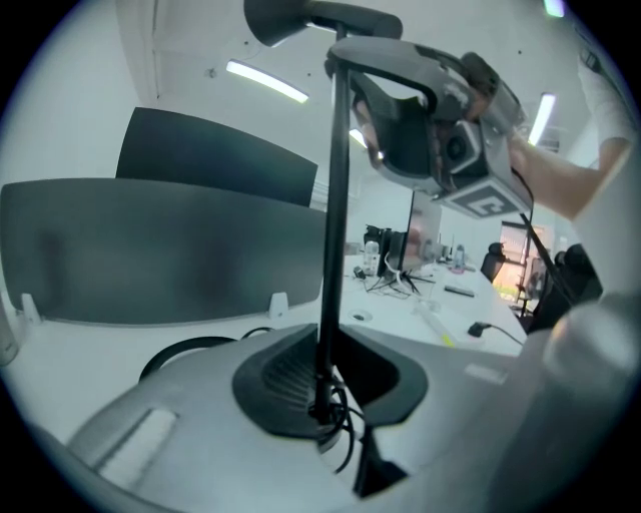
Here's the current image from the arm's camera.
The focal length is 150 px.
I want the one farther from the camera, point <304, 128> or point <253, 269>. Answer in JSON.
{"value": "point <304, 128>"}
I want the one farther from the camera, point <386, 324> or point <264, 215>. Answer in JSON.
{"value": "point <386, 324>"}
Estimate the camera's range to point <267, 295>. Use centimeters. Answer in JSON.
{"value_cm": 32.6}
